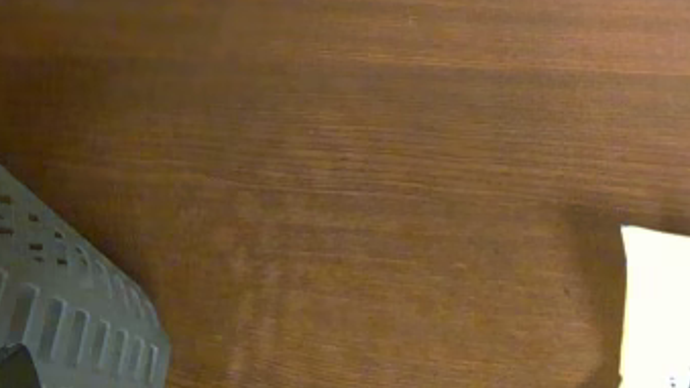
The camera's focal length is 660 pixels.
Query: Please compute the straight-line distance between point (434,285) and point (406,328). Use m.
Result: They're about 0.03 meters apart.
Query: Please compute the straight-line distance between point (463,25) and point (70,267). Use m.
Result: They're about 0.33 meters apart.
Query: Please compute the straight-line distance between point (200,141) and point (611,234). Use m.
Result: They're about 0.30 meters apart.
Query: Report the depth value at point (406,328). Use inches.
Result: Looks like 17 inches.
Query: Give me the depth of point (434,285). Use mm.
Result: Roughly 431 millimeters from the viewpoint.
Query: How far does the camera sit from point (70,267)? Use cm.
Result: Its depth is about 31 centimeters.
